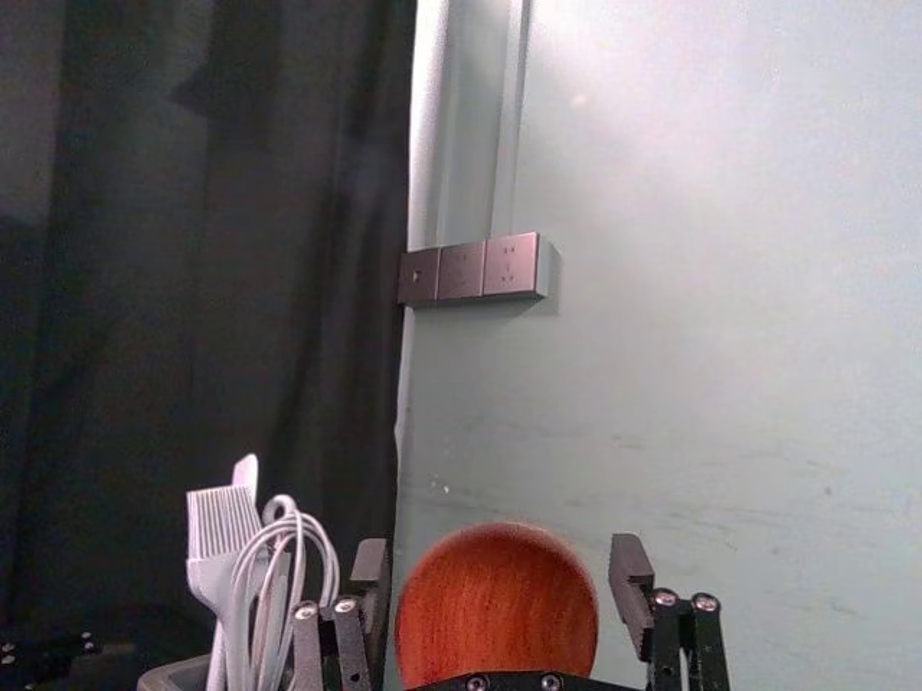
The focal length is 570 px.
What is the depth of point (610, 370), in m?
0.740
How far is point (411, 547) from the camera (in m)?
0.895
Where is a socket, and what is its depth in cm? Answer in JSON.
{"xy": [458, 259], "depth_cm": 86.8}
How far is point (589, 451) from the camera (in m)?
0.741
